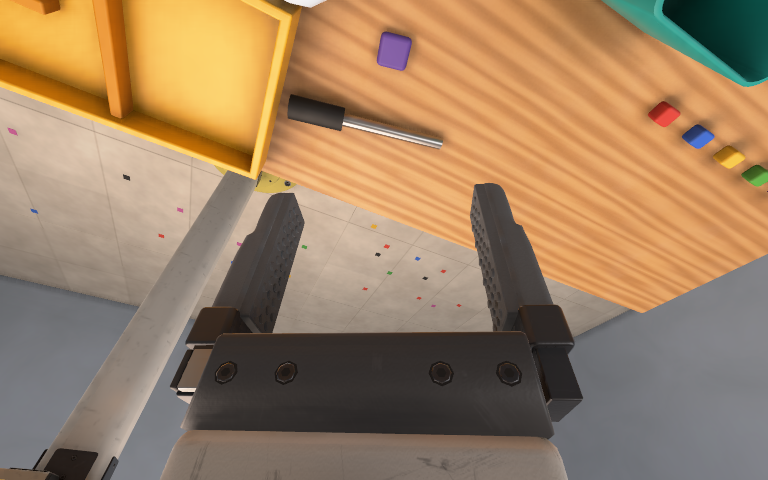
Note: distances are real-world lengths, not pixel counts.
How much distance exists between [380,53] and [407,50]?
0.88 inches

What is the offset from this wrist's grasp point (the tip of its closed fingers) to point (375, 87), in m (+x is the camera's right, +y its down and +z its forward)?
(-0.008, -0.125, 0.165)

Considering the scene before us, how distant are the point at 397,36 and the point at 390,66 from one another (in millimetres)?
23

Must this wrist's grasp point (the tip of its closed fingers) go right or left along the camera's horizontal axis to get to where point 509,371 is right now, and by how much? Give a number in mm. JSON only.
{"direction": "right", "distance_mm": 24}

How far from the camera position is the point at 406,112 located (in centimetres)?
31.1

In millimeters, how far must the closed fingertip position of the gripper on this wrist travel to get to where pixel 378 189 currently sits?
254

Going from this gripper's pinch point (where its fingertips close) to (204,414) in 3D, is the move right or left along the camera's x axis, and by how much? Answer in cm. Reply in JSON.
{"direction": "left", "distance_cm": 3.4}

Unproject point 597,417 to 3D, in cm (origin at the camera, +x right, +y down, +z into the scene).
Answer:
(119.9, 99.7, 180.8)

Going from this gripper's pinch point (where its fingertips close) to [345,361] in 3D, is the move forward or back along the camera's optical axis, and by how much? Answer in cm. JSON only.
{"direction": "back", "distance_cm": 6.3}

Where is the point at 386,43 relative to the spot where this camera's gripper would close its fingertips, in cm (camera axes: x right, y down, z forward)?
(0.2, -14.5, 13.2)

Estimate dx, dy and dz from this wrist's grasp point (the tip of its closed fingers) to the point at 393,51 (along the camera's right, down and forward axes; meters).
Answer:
(0.008, -0.141, 0.136)

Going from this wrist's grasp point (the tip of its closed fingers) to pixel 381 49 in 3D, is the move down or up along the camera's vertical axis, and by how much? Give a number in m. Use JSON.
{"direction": "up", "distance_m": 0.143}

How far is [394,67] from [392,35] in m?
0.024

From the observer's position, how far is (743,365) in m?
1.351

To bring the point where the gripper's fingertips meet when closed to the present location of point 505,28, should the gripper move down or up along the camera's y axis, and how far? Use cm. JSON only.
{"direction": "up", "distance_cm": 15.5}

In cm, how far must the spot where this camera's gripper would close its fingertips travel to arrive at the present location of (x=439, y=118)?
21.9

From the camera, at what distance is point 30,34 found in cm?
26.6

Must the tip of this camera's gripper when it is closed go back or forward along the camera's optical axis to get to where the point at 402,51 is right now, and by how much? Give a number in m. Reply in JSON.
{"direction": "forward", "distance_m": 0.136}

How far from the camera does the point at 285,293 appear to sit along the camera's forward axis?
184.8 centimetres

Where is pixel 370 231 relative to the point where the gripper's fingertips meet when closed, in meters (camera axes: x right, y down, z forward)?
(-0.061, -0.024, 1.325)
